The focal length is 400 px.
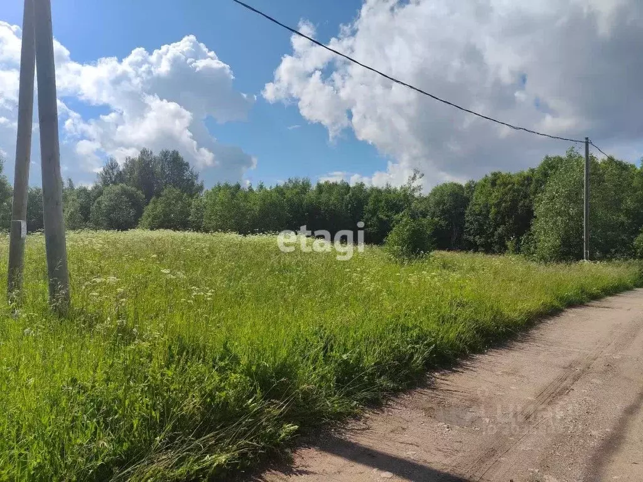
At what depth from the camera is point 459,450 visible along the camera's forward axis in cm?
305

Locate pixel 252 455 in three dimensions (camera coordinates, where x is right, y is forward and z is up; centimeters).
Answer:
(-48, 275, -149)

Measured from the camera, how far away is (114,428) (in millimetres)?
2516

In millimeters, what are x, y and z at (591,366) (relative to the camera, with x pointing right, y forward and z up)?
(3525, 5180, -1637)

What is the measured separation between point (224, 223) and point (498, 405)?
40728 millimetres

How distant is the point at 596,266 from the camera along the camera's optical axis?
55.2 ft

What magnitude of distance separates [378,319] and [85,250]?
25.3ft

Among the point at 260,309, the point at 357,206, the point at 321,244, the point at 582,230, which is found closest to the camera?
the point at 260,309

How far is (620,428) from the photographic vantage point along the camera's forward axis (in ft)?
11.4

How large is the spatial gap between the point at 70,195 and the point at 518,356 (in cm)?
6963

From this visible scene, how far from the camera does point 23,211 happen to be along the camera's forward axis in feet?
18.3

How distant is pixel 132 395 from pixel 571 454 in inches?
129

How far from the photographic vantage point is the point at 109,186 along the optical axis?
198 feet

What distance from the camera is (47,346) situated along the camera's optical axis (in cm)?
357

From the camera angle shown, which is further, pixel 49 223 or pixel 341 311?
pixel 341 311

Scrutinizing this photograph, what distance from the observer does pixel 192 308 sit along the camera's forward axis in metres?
5.24

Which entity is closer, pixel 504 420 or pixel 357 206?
pixel 504 420

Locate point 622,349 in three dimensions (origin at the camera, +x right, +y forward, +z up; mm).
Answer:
(4612, 6070, -1659)

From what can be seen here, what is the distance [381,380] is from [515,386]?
1571 mm

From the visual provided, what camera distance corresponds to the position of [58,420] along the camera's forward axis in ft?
7.92

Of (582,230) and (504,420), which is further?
(582,230)

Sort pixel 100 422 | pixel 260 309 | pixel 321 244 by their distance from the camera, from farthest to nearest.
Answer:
pixel 321 244 > pixel 260 309 > pixel 100 422

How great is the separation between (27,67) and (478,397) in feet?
23.4
